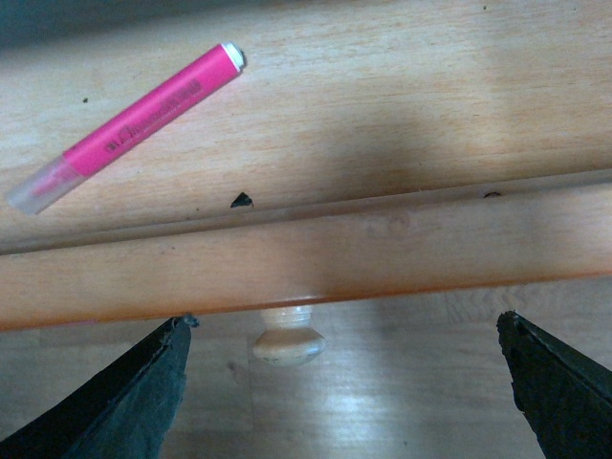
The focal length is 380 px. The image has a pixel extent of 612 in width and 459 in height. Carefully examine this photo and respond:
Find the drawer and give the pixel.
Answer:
[382, 253]

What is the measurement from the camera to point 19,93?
0.210 meters

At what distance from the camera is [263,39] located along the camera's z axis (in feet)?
0.633

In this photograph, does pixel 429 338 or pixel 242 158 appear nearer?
pixel 242 158

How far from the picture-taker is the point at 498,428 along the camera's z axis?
0.408 metres

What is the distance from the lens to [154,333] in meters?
0.088

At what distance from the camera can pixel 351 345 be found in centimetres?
44.4

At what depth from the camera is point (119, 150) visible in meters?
0.188

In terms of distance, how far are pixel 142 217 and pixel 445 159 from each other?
0.469ft

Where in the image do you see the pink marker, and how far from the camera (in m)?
(129,124), 0.185 m

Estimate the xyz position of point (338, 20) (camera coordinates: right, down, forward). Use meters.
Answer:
(0.016, -0.107, 0.189)

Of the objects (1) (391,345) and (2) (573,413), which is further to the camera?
(1) (391,345)

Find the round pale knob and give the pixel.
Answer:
[287, 344]

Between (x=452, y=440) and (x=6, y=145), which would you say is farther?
(x=452, y=440)

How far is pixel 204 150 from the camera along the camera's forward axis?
7.33 inches

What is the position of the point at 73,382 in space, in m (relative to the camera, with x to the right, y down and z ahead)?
(-0.303, 0.193, 0.488)

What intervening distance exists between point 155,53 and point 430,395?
41.7 centimetres

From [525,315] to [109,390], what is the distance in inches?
17.96

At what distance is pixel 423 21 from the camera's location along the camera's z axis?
18.3 centimetres
